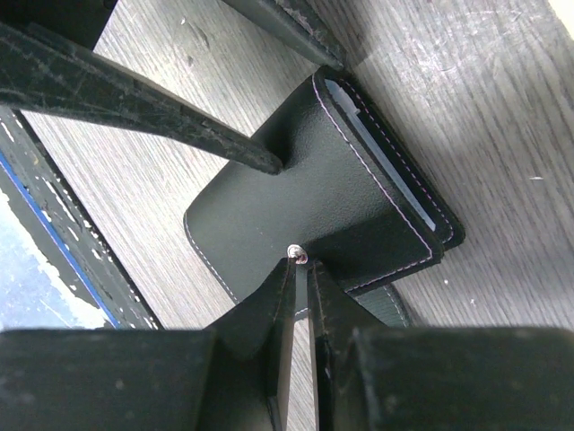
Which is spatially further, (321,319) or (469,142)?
(469,142)

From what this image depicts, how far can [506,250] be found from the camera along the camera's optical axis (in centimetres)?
12.6

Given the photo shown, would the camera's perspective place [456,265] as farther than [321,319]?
Yes

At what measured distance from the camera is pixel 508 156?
114 mm

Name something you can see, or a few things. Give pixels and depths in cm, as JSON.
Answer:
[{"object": "black card holder", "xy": [291, 206], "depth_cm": 14.2}, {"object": "metal snap stud", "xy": [295, 254], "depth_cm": 14.9}]

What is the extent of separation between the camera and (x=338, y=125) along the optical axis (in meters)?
0.120

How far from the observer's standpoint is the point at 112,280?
0.311 metres

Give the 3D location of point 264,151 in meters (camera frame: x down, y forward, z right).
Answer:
(-0.021, 0.126, -0.007)

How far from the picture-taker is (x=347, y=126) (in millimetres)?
119

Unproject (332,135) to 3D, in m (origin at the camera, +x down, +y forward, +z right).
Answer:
(-0.025, 0.121, 0.014)

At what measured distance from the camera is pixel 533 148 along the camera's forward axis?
10.9cm

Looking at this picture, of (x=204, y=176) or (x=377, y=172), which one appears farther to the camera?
(x=204, y=176)

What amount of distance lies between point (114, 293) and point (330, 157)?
261 millimetres

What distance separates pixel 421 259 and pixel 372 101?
0.055 meters

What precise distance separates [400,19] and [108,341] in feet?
0.387

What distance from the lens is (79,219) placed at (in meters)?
0.296

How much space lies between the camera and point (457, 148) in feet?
0.399
